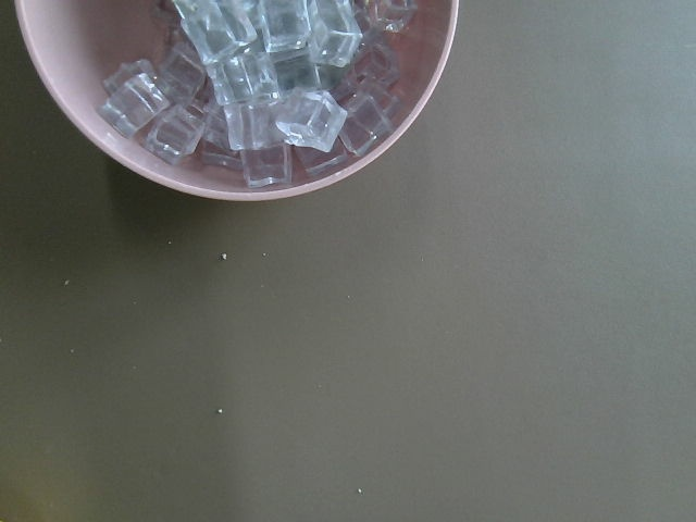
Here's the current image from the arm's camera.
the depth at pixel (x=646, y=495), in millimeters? Pixel (x=646, y=495) lies at roughly 351 millimeters from the camera.
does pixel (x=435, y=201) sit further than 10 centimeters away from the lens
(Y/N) Y
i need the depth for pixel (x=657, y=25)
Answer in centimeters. Seen from the camera, pixel (x=657, y=25) lies at a depth of 34.6 centimeters.
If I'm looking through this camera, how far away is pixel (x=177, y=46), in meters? Measured from the camera, pixel (x=177, y=46) is 0.265 meters away.
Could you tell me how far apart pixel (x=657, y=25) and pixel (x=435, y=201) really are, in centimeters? Pixel (x=657, y=25) and pixel (x=435, y=201) are 19.9 centimeters apart.
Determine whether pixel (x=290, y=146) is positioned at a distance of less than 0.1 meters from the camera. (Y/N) N
